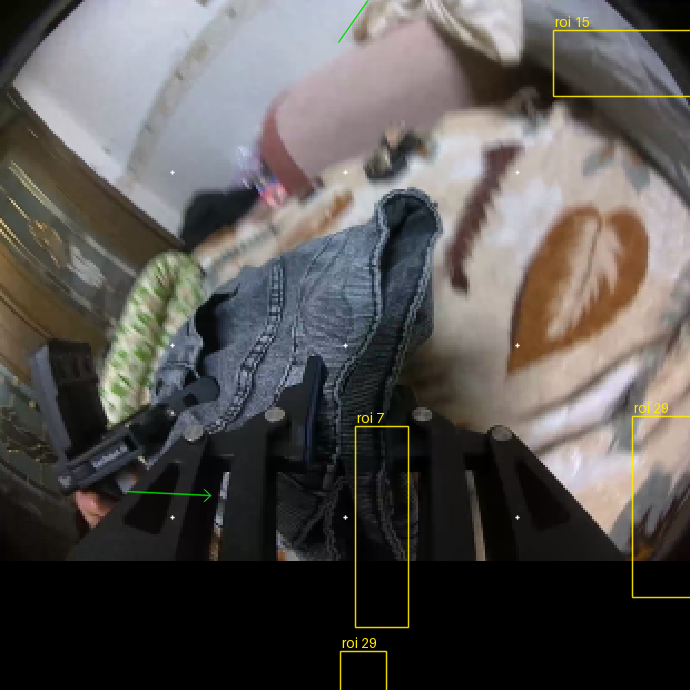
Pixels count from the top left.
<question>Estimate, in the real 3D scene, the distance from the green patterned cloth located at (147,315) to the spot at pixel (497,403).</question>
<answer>587 mm</answer>
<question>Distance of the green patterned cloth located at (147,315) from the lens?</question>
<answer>434 mm</answer>
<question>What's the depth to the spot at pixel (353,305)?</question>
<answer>105 mm</answer>
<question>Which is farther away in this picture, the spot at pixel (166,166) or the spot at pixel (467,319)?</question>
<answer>the spot at pixel (166,166)</answer>
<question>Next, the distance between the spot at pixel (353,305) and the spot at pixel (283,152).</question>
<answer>533 mm</answer>
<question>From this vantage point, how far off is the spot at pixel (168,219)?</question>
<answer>1077 mm</answer>
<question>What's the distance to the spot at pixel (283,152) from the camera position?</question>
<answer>508 mm</answer>
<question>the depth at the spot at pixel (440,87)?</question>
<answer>318 mm</answer>
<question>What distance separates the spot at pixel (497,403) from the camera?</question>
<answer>138 mm</answer>
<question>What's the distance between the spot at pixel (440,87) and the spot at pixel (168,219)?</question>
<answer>1296 mm</answer>
